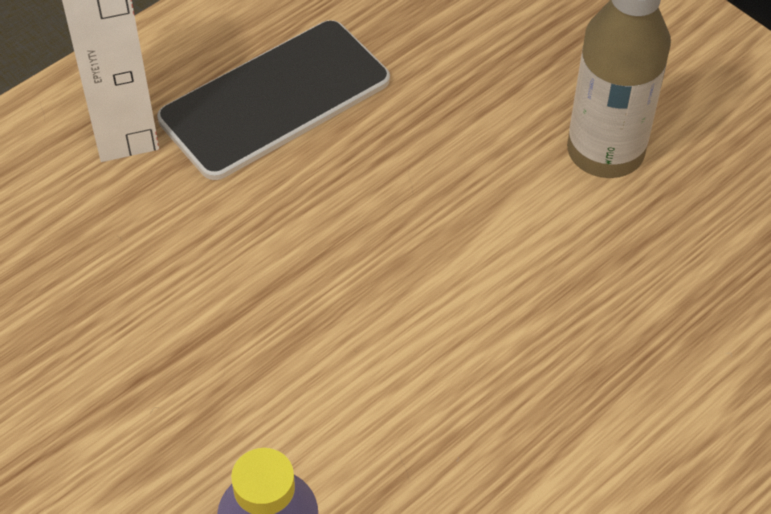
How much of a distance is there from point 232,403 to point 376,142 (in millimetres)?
223

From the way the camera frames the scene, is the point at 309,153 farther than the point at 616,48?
Yes

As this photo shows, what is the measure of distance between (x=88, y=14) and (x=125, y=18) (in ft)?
0.076

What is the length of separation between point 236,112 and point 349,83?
3.24 inches

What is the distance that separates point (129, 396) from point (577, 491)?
27.4 cm

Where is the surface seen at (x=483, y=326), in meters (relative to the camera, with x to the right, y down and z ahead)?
(0.062, 0.044, 0.927)

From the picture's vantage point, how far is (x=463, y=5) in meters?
1.092

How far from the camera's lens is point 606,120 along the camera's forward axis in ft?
3.120

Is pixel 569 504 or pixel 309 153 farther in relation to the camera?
pixel 309 153

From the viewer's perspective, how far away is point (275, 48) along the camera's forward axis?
105.4cm

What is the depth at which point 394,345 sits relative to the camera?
919 mm

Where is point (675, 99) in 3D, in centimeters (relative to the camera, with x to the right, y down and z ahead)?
(20.4, -11.1, 103.9)

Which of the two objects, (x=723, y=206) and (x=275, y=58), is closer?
(x=723, y=206)

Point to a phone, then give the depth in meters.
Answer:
(272, 99), 1.026 meters

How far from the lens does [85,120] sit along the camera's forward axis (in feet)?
3.361

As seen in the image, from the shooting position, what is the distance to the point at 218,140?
100.4cm

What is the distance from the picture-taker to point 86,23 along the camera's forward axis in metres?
0.899

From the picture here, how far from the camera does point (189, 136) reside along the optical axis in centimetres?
100.6
